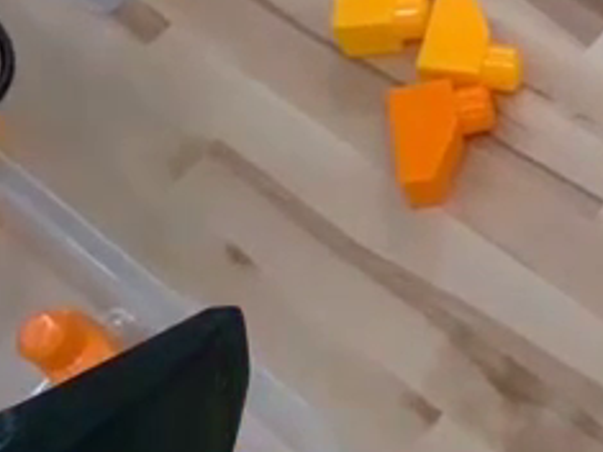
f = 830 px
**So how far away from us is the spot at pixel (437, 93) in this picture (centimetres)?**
46.8 centimetres

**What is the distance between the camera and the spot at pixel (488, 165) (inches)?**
18.6 inches

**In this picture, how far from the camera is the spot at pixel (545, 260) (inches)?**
17.2 inches

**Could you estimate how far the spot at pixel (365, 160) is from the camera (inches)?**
19.7 inches

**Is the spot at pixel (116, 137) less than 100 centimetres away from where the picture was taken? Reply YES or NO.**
YES

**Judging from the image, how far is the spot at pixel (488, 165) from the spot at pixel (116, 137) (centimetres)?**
24.2 centimetres

